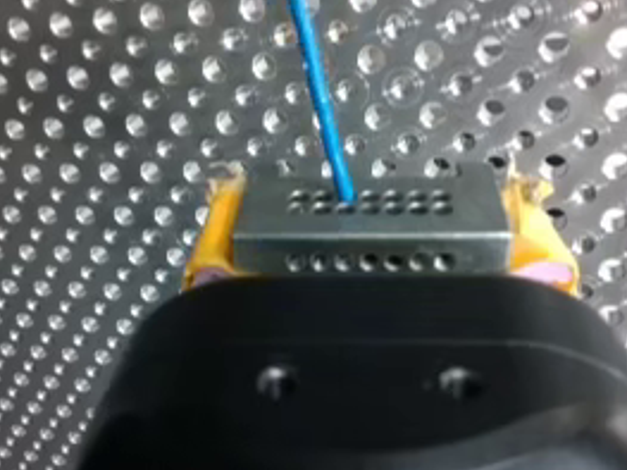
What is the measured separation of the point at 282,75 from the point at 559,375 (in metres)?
0.202

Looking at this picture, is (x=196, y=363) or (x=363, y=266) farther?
(x=363, y=266)

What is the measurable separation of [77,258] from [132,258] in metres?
0.030

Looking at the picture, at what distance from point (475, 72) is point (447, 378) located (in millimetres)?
179

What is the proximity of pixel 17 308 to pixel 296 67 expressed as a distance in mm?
207

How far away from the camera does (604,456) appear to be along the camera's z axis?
69mm

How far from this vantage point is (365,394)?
74 millimetres

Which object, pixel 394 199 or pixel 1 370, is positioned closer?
pixel 394 199

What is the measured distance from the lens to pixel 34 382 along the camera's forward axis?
0.397m

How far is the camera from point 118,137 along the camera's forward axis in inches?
11.69

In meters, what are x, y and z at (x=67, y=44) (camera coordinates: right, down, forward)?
(-0.094, -0.073, 0.283)

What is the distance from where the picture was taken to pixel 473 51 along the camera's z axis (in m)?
0.234

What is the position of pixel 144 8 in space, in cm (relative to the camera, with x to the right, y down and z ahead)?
(-6.1, -8.2, 26.5)

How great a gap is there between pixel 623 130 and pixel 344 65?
3.75 inches

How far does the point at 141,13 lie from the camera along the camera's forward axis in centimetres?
26.7

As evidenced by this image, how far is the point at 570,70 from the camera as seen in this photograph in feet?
0.742

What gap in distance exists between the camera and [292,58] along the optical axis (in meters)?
0.256

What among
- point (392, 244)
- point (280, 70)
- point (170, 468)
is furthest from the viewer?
point (280, 70)

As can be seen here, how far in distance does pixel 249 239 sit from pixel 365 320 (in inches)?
1.68

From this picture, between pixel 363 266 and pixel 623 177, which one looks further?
pixel 623 177

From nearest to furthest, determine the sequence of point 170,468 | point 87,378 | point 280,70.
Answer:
point 170,468 < point 280,70 < point 87,378

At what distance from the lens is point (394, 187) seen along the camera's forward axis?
13.3cm

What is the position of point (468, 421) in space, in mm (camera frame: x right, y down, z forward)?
(15, 19, 70)
